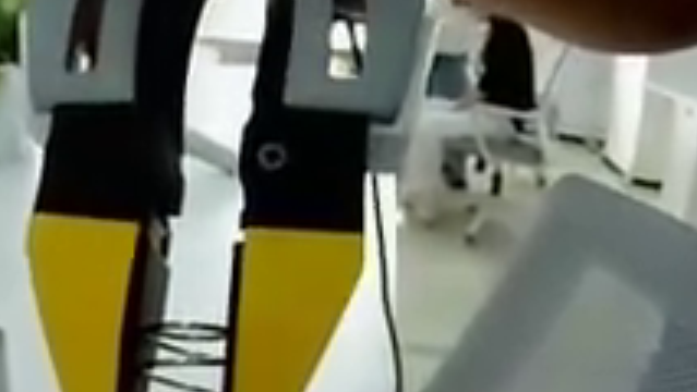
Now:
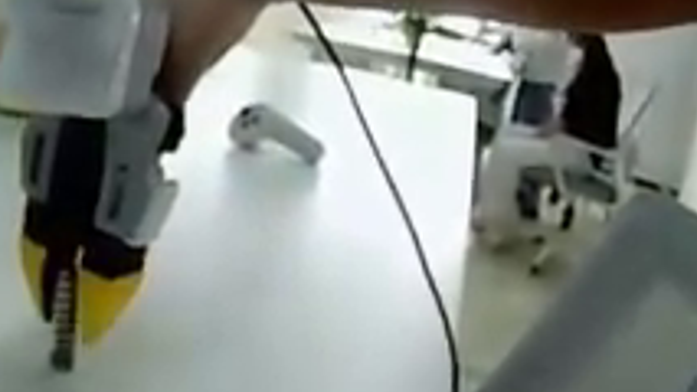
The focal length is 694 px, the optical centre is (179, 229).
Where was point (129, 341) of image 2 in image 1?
hidden
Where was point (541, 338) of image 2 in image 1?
[482, 335]
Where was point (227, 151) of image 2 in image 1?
hidden
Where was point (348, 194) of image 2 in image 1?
hidden
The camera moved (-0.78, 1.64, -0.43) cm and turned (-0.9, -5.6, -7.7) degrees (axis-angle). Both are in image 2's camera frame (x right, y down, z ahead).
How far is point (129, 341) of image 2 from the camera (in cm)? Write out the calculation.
In image 1: hidden, so can't triangulate
Depth by eye ≈ 40.1 cm
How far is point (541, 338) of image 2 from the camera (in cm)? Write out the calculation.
In image 1: (482, 335)
Lens distortion: too large to triangulate
Depth by eye ≈ 32.8 cm
